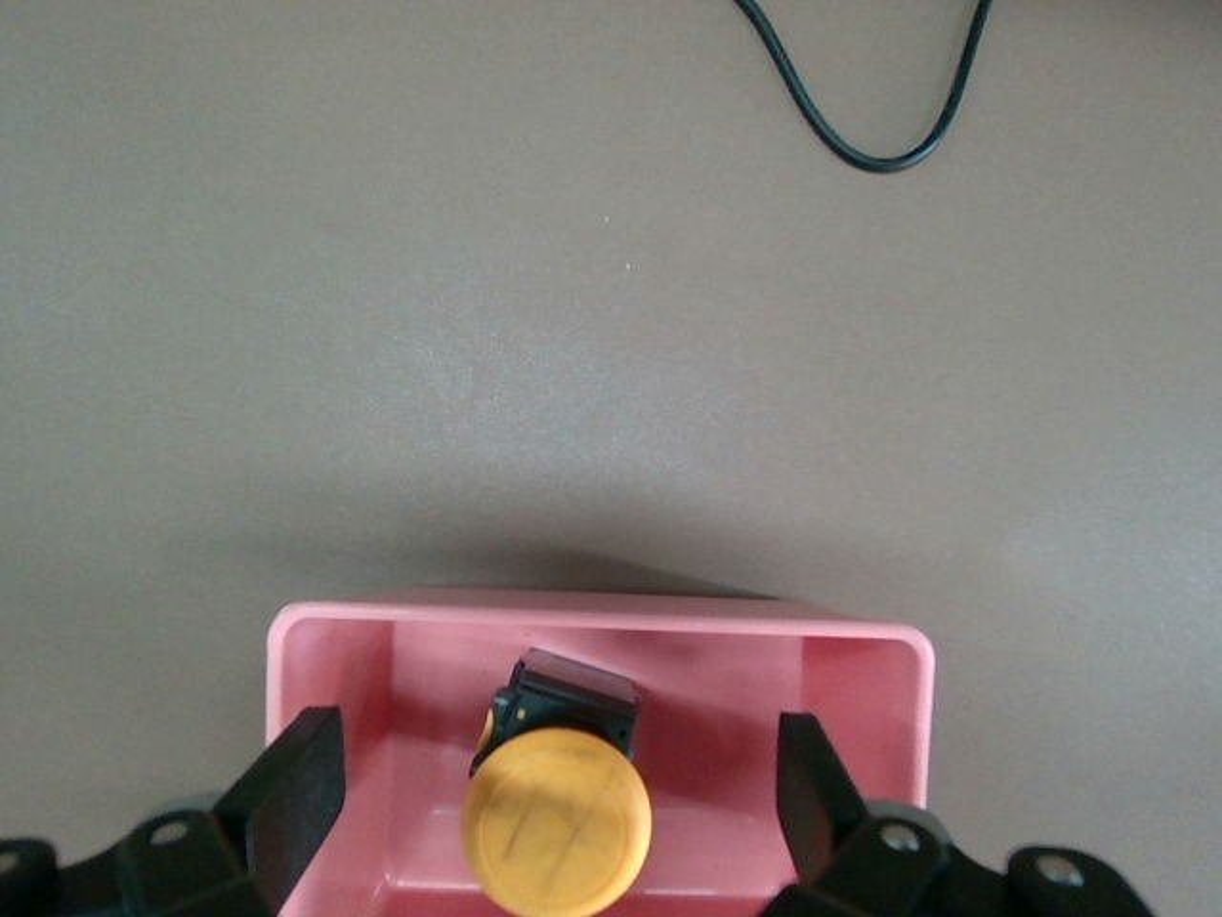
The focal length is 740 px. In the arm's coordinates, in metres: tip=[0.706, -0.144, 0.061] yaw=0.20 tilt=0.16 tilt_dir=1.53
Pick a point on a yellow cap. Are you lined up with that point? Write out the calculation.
Yellow cap: at (558, 824)
Where the gripper would land: (567, 730)
Error right in the picture ≈ -0.002 m
Error up in the picture ≈ -0.013 m
Picture right, in the arm's axes = (cos(yaw), sin(yaw)) = (cos(0.20), sin(0.20)) = (0.980, 0.199)
Picture up, in the arm's axes = (-sin(yaw), cos(yaw)) = (-0.199, 0.980)
Move = error right * picture right + error up * picture up = -0.002 * (0.980, 0.199) + (-0.013) * (-0.199, 0.980) = (0.001, -0.013) m
Goal = tip + move = (0.706, -0.144) + (0.001, -0.013) = (0.707, -0.157) m
Distance to move = sqrt(0.001^2 + (-0.013)^2) = 0.013 m
Lined up (within 0.02 m)? 0.013 < 0.02, so yes
